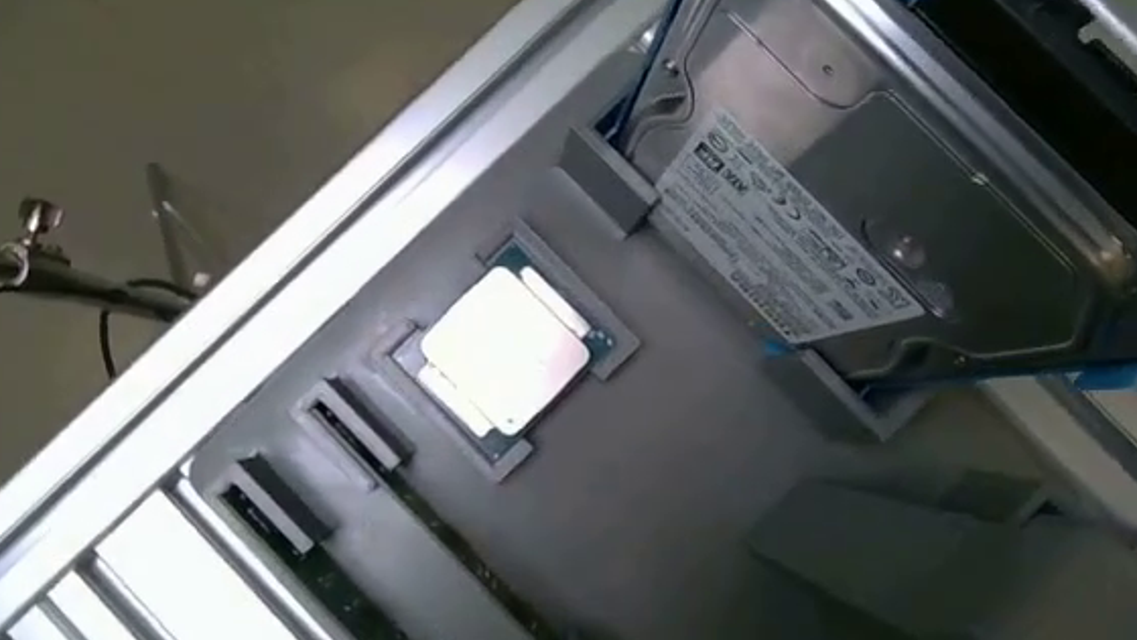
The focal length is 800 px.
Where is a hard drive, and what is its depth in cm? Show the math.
Position in the image: (843, 175)
Opposite edges: (678, 11), (1036, 369)
Apparent span = √((1036 − 678)² + (369 − 11)²) = 506 px
Real span ≈ 9.8 cm
Depth = focal length × real span ÷ apparent span = 800 × 9.8 ÷ 506 = 15.5 cm
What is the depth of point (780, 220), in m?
0.18
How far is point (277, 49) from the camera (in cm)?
113.9
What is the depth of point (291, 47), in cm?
113.8
